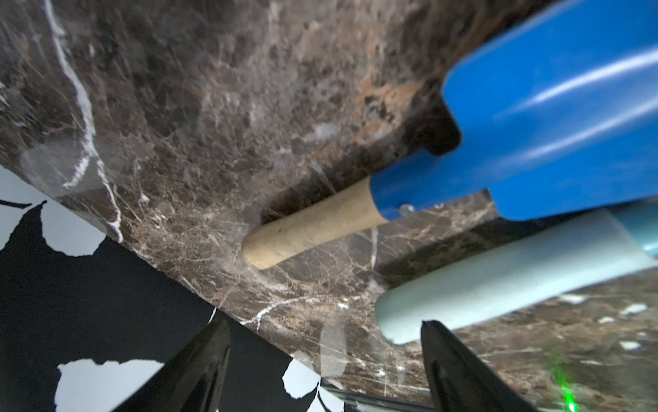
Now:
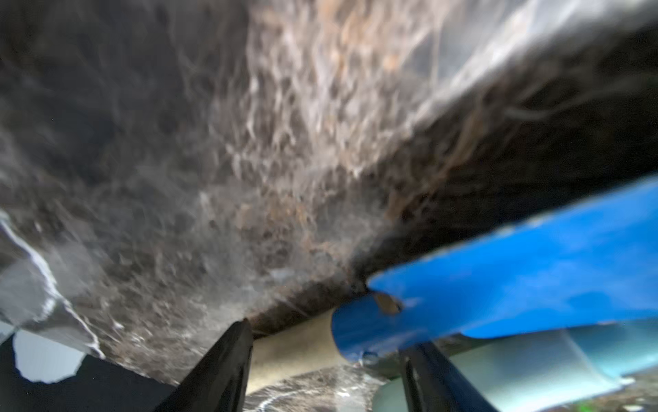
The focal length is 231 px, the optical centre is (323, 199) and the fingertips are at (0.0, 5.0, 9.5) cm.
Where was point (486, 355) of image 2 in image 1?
[514, 248]
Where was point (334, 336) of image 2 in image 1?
[372, 191]
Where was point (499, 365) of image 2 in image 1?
[528, 255]
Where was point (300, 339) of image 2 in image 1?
[332, 201]
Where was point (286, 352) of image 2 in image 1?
[314, 216]
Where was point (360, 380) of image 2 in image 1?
[365, 288]
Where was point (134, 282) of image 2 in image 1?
[173, 136]
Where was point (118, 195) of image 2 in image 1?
[183, 4]
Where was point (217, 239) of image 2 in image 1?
[272, 76]
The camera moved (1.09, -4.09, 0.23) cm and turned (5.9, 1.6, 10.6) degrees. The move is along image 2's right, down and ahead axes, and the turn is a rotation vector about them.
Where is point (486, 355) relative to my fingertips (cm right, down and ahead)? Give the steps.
Same point in image 1: (514, 248)
Lens distortion: small
Without the rotation = (514, 248) rotated by (-5.9, -1.6, -10.6) degrees = (515, 236)
Shift in y = 236 - 355 = -119 px
Pixels from centre = 236 - 199 = 37 px
Depth = (focal length * move down - pixels from centre * move ahead) / shift = (231 * (-4.09) - 37 * 0.23) / (-119) = (-944.79 - 8.51) / (-119) = -953.3 / (-119) = 8.0 cm
Right of the camera: about 5.7 cm
Down from the camera: about 5.1 cm
Offset = (right, down, depth) - fingertips = (5.7, 5.1, 8.0) - (0.0, 5.0, 9.5) = (5.7, 0.1, -1.5) cm
If I closed now, would that point be between the fingertips? no
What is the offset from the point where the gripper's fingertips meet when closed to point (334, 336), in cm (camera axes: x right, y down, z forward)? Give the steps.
Same point in image 1: (372, 191)
Lens distortion: small
Without the rotation = (372, 191) rotated by (-5.9, -1.6, -10.6) degrees = (365, 206)
Shift in y = 206 - 336 = -130 px
Pixels from centre = 206 - 199 = 7 px
Depth = (focal length * move down - pixels from centre * move ahead) / shift = (231 * (-4.09) - 7 * 0.23) / (-130) = (-944.79 - 1.61) / (-130) = -946.4 / (-130) = 7.3 cm
Right of the camera: about 0.4 cm
Down from the camera: about 4.1 cm
Offset = (right, down, depth) - fingertips = (0.4, 4.1, 7.3) - (0.0, 5.0, 9.5) = (0.4, -0.9, -2.2) cm
If I closed now, would that point be between the fingertips? no
